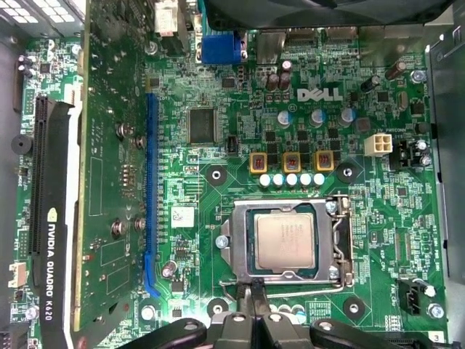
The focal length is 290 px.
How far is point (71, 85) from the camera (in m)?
0.160
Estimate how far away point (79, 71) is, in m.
0.102
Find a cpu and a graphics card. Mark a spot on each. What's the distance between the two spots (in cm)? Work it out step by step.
Cpu: pixel (285, 243), depth ≈ 15.7 cm
Graphics card: pixel (50, 219), depth ≈ 9.6 cm
Offset in the image plane ≈ 9.3 cm
Depth offset = 15.7 − 9.6 = 6.1 cm
Straight-line distance = √(offset in the image plane² + depth offset²) = √(9.3² + 6.1²) = 11.1 cm
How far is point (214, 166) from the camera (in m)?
0.167
